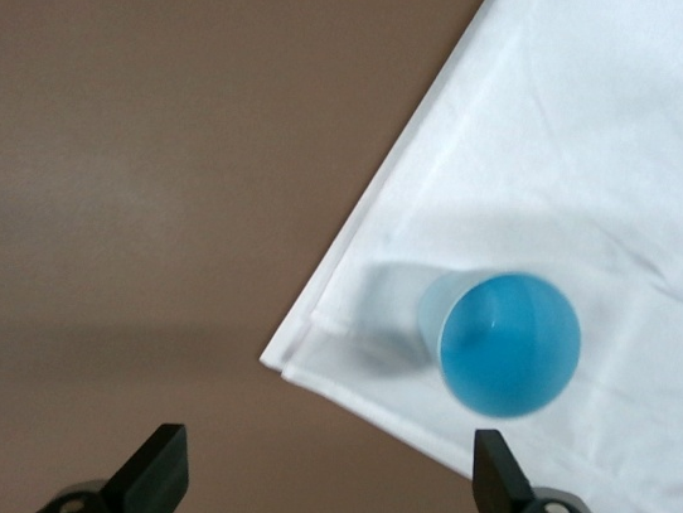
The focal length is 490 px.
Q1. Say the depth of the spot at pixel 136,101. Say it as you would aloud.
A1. thirty centimetres

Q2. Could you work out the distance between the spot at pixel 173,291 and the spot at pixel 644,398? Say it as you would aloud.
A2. thirty-three centimetres

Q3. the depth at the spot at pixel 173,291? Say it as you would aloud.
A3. thirty-one centimetres

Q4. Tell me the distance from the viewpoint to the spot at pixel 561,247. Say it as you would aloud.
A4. thirty-two centimetres

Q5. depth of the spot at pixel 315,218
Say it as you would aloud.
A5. thirty-one centimetres

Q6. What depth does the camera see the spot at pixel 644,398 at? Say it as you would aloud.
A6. thirty-four centimetres

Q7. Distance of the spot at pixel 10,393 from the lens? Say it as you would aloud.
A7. thirty-one centimetres

